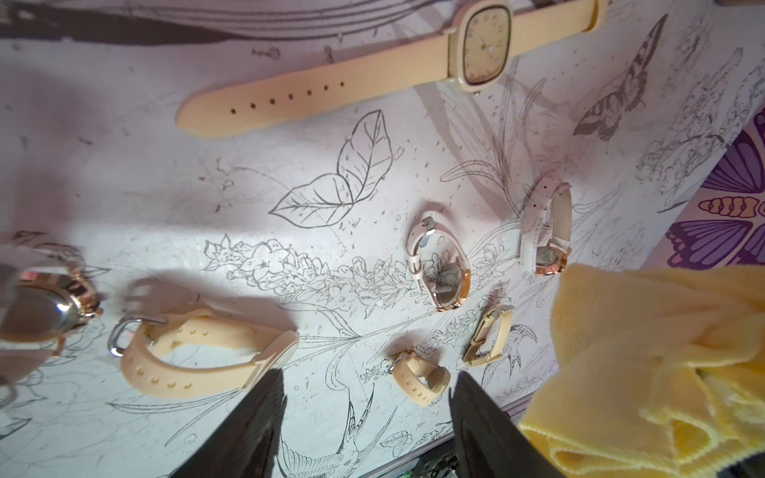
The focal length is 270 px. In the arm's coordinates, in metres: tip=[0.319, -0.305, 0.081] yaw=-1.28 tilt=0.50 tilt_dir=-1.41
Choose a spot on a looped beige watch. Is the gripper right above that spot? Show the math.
Looped beige watch: pixel (198, 351)
Where the gripper would land: (310, 274)
Gap right in the image: about -0.061 m
Gap up in the image: about -0.025 m
Image right, in the arm's axes = (cos(yaw), sin(yaw)) = (cos(-1.28), sin(-1.28)) = (0.287, -0.958)
Image up, in the arm's axes = (-sin(yaw), cos(yaw)) = (0.958, 0.287)
Move = gap right * image right + gap up * image up = -0.061 * (0.287, -0.958) + (-0.025) * (0.958, 0.287) = (-0.041, 0.051) m
Target = tip + move = (0.319, -0.305) + (-0.041, 0.051) = (0.278, -0.254) m
Distance to move = sqrt((-0.041)^2 + 0.051^2) = 0.065 m
Lined up (within 0.02 m)? 0.065 >= 0.02, so no
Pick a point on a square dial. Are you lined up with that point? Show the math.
Square dial: pixel (487, 44)
Where the gripper would land: (310, 274)
Gap right in the image: about 0.095 m
Gap up in the image: about 0.100 m
Image right, in the arm's axes = (cos(yaw), sin(yaw)) = (cos(-1.28), sin(-1.28)) = (0.287, -0.958)
Image up, in the arm's axes = (-sin(yaw), cos(yaw)) = (0.958, 0.287)
Move = gap right * image right + gap up * image up = 0.095 * (0.287, -0.958) + 0.100 * (0.958, 0.287) = (0.123, -0.062) m
Target = tip + move = (0.319, -0.305) + (0.123, -0.062) = (0.442, -0.367) m
Distance to move = sqrt(0.123^2 + (-0.062)^2) = 0.138 m
Lined up (within 0.02 m)? 0.138 >= 0.02, so no
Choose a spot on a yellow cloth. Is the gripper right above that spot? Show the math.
Yellow cloth: pixel (642, 351)
Where the gripper would land: (310, 274)
Gap right in the image: about 0.106 m
Gap up in the image: about -0.004 m
Image right, in the arm's axes = (cos(yaw), sin(yaw)) = (cos(-1.28), sin(-1.28)) = (0.287, -0.958)
Image up, in the arm's axes = (-sin(yaw), cos(yaw)) = (0.958, 0.287)
Move = gap right * image right + gap up * image up = 0.106 * (0.287, -0.958) + (-0.004) * (0.958, 0.287) = (0.027, -0.103) m
Target = tip + move = (0.319, -0.305) + (0.027, -0.103) = (0.346, -0.408) m
Distance to move = sqrt(0.027^2 + (-0.103)^2) = 0.106 m
Lined up (within 0.02 m)? 0.106 >= 0.02, so no
